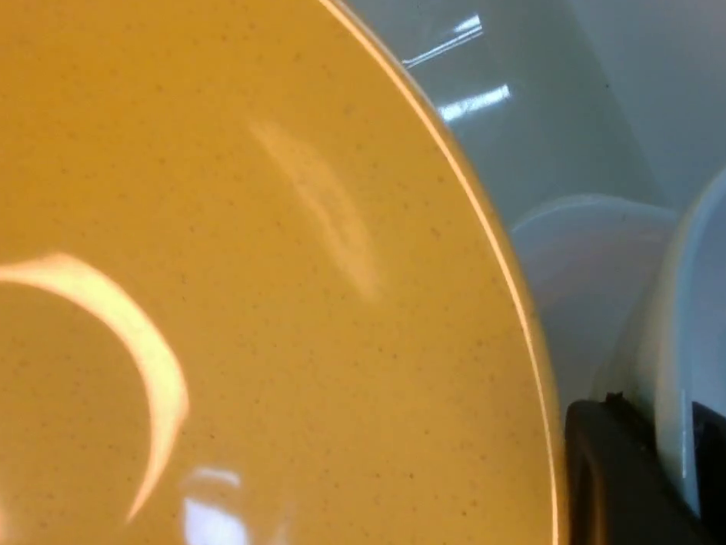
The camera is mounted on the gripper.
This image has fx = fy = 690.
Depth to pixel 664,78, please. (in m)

About 0.243 m

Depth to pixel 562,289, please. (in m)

About 0.245 m

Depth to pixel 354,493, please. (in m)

About 0.131 m

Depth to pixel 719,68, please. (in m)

About 0.219 m

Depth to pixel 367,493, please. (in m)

About 0.130 m

